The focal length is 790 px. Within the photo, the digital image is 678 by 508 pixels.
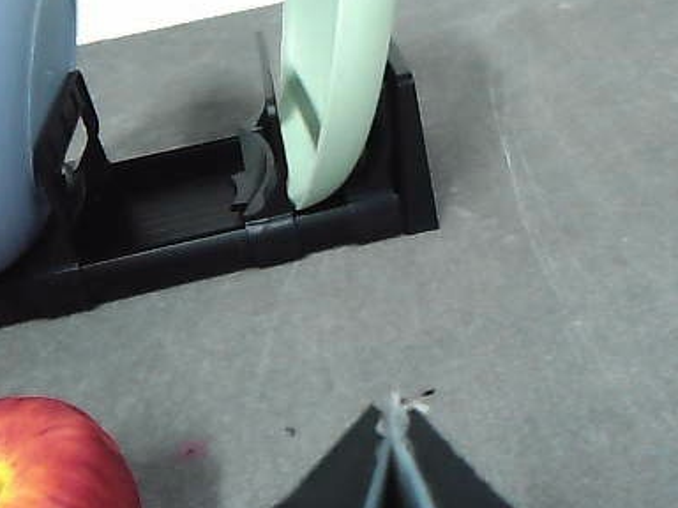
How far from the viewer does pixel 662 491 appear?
23.6 centimetres

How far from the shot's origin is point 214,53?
64.0 cm

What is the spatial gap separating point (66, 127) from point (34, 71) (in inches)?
1.96

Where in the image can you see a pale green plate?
(338, 16)

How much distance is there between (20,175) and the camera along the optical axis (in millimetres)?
330

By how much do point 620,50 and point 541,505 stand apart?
1.173 ft

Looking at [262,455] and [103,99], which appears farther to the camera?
[103,99]

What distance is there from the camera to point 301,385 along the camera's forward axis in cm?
30.9

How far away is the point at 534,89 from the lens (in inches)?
18.99

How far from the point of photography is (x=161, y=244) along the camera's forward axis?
378 mm

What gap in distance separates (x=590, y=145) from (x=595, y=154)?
0.011 metres

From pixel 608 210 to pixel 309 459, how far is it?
0.184m

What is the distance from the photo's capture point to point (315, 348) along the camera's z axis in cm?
32.5

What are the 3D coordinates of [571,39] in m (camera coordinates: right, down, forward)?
(0.158, -0.146, 0.534)

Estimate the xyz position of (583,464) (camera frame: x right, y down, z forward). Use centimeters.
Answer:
(7.8, 6.8, 24.9)

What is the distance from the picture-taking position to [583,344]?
294 mm

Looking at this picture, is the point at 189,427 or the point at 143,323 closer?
the point at 189,427

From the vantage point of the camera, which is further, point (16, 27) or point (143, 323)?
point (143, 323)
